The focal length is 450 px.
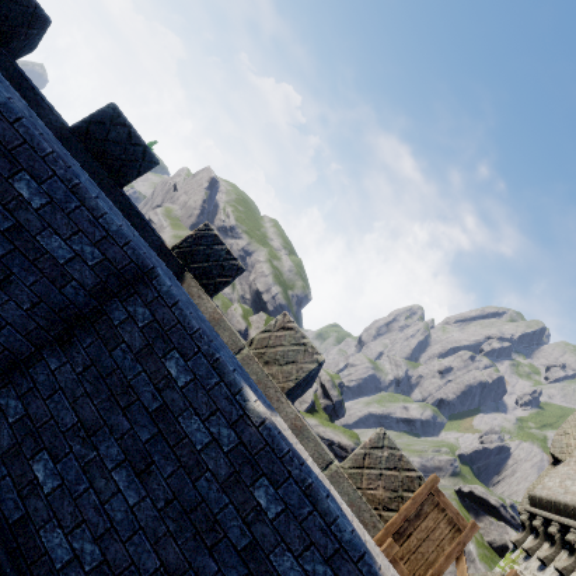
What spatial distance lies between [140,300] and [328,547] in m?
3.18

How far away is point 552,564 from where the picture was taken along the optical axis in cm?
951

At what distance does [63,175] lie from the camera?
16.1 ft

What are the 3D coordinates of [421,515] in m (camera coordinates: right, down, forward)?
(2.27, 3.77, 7.55)

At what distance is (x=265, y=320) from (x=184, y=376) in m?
60.6

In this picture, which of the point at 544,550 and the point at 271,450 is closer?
the point at 271,450

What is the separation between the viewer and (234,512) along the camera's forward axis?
4.44m

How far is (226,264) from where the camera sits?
10031mm

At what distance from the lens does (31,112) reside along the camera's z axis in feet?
17.1

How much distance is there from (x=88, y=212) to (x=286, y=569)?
13.1 ft

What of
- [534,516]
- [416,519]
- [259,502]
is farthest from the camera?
[534,516]

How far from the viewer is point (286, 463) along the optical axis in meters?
4.50

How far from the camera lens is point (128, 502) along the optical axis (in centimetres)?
463

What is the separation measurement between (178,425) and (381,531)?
4514mm

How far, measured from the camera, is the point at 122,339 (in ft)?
17.0

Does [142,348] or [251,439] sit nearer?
[251,439]

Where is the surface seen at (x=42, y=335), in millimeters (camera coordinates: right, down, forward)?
(-2560, 478, 5270)

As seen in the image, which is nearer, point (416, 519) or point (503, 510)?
point (416, 519)

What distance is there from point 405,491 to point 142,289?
5872 mm

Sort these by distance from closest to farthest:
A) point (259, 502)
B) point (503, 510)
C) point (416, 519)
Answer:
point (259, 502) < point (416, 519) < point (503, 510)

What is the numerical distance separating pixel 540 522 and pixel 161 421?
10.5m

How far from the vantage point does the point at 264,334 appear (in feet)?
31.0

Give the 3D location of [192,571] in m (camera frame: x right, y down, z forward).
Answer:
(-0.80, 2.50, 4.35)
